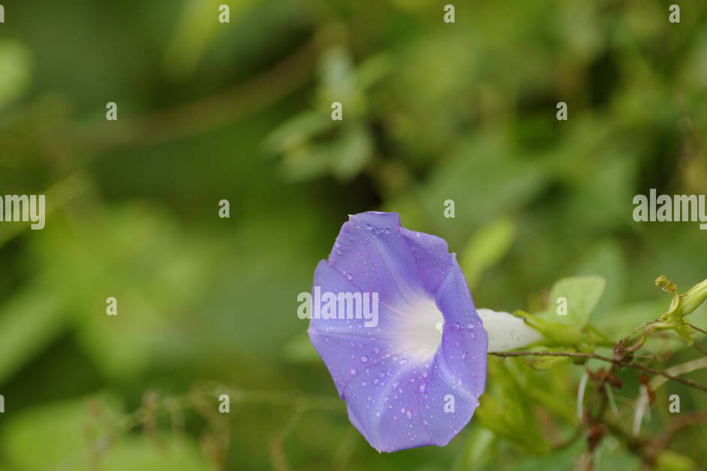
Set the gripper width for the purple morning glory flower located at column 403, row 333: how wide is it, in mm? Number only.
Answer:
57
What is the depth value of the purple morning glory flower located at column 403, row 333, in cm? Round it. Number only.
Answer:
31
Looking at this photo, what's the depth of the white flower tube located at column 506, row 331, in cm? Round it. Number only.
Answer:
29
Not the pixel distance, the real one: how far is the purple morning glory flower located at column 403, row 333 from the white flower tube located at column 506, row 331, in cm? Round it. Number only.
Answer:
3
